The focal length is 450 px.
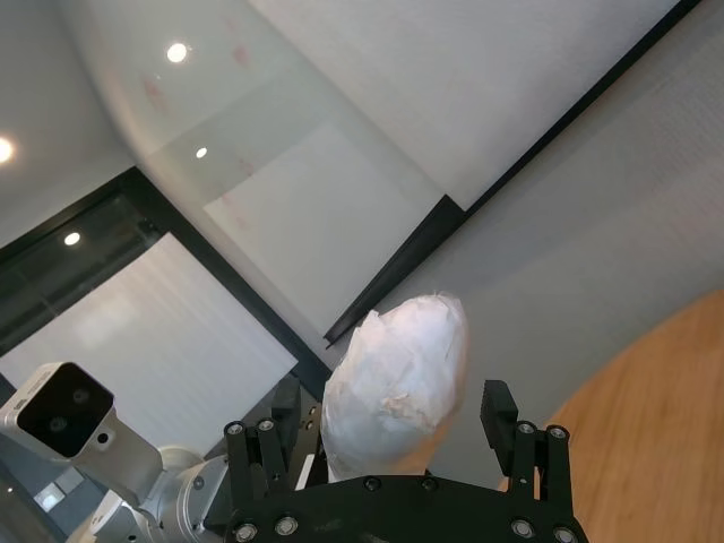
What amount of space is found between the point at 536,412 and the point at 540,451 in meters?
1.023

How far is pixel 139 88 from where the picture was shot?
1.491 m

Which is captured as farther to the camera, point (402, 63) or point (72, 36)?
point (72, 36)

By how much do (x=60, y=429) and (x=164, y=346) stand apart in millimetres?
2137

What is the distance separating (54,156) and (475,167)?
89.60 inches

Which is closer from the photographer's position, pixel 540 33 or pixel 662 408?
pixel 662 408

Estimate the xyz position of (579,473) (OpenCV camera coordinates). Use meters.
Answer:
(0.208, 0.191, 0.423)

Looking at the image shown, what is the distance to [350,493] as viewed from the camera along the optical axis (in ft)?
0.353

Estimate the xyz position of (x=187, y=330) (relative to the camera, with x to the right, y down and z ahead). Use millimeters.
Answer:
(-877, 285, 2236)

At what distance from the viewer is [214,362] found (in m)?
2.219

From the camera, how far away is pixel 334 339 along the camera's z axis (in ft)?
6.083

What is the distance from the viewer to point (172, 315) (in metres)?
2.247

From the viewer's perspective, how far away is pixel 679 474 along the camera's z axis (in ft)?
1.095

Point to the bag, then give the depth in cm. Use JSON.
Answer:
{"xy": [396, 386], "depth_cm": 12.5}

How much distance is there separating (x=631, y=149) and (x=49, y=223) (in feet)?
8.898

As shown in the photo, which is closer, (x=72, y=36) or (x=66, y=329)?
(x=72, y=36)

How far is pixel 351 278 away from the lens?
4.219 ft

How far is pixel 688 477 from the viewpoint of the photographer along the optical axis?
0.326m
